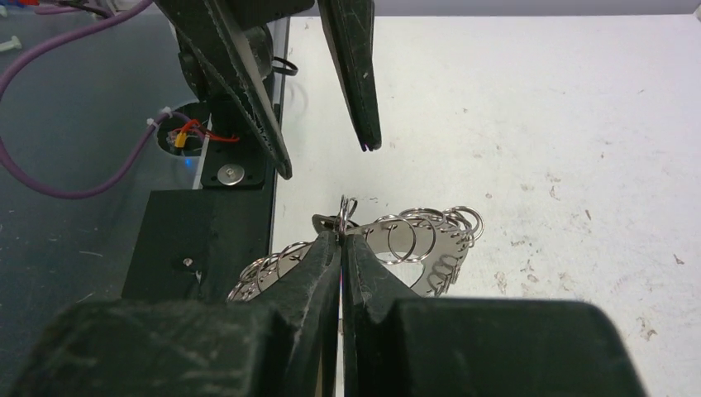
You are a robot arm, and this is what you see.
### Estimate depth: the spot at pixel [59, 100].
47 centimeters.

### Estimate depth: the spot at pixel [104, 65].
51 centimeters.

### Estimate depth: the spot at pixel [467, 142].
45 centimeters.

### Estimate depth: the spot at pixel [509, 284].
35 centimeters.

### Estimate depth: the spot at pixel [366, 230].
15 centimeters.

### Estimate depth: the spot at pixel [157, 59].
52 centimeters.

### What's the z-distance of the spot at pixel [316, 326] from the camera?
7 centimeters.

